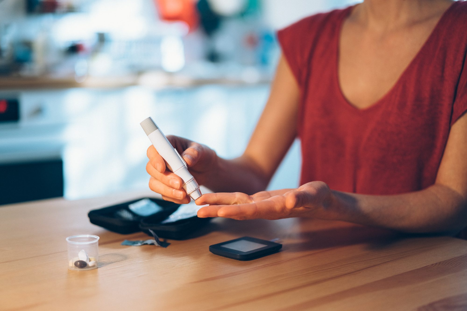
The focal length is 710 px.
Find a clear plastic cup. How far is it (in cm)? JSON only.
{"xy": [83, 251], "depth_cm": 78.6}
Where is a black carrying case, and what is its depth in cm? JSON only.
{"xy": [146, 222], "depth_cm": 91.3}
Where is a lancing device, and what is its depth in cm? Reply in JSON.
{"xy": [170, 156], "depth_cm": 86.4}
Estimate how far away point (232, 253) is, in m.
0.813
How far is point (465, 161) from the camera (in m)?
0.983
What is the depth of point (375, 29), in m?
1.169
